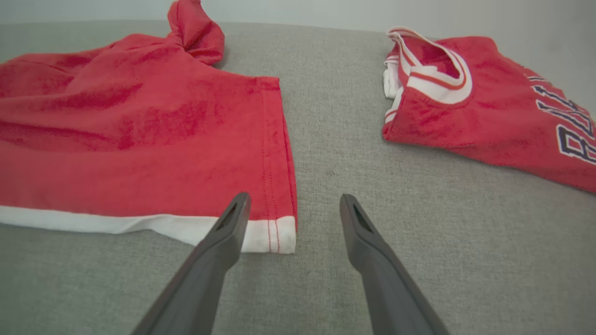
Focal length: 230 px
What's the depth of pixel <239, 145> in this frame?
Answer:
0.178 meters
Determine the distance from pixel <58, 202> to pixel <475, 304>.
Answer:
0.272 meters
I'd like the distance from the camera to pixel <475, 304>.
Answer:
0.132 meters
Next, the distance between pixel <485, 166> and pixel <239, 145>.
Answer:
0.201 meters
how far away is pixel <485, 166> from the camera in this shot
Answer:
0.186 meters
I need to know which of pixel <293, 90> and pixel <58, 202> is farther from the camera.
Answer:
pixel <293, 90>
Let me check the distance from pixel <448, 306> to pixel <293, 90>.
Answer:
0.206 meters
